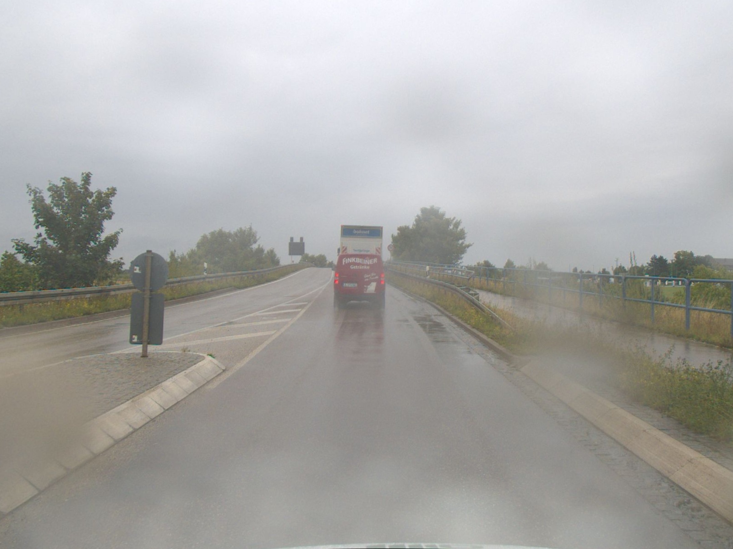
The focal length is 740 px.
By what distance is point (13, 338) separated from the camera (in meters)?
17.3

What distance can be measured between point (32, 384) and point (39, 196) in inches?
976

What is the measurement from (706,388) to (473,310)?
52.6 feet

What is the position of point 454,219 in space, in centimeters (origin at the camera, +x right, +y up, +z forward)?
(908, 539, 7572)

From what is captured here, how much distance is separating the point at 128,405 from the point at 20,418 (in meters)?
1.09

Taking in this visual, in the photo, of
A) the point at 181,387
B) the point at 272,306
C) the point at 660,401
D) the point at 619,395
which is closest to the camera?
the point at 660,401

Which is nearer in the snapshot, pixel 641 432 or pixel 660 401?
pixel 641 432

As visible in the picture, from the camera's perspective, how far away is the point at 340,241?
1757 inches

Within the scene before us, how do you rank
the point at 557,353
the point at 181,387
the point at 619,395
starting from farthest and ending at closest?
the point at 557,353 > the point at 181,387 > the point at 619,395

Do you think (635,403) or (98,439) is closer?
(98,439)

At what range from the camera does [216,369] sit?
35.9 ft

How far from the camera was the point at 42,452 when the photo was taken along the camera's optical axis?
5658 mm

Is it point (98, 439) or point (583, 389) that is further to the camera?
point (583, 389)

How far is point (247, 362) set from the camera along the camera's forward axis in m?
12.5

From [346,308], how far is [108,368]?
17182 mm

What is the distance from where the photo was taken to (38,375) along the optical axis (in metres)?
9.61

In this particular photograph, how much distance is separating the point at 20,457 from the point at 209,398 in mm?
3624

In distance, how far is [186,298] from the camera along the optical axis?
30661mm

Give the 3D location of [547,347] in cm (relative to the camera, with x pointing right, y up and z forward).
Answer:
(320, -125, 1304)

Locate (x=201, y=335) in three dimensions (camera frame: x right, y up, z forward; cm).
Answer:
(-378, -134, 1705)

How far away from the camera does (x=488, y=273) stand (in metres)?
40.1

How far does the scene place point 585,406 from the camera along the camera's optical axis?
27.0ft

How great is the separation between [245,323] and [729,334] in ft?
40.6
